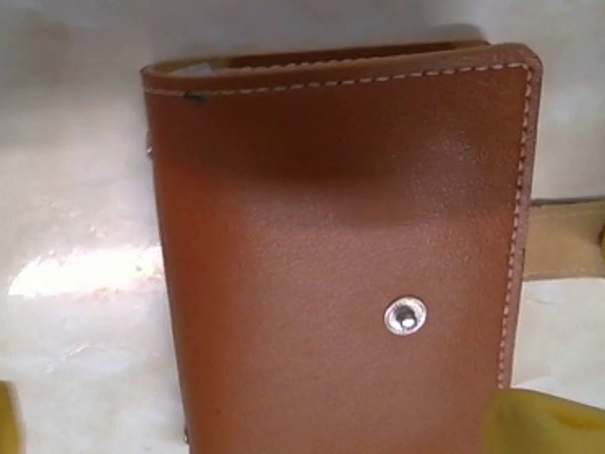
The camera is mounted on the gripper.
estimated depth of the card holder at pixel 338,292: 13.4 cm.
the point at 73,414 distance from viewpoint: 16.0 cm.
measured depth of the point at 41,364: 15.2 cm.
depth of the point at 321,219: 12.6 cm.
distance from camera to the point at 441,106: 12.0 cm.
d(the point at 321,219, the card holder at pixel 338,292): 1.7 cm.
